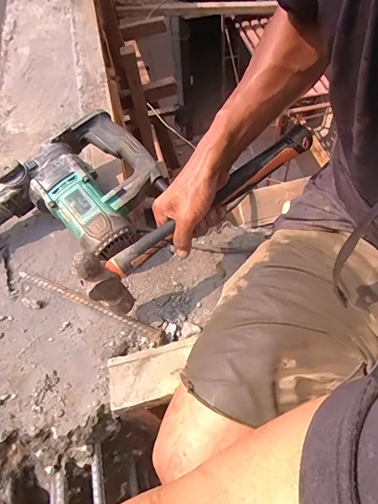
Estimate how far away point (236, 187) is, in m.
0.455
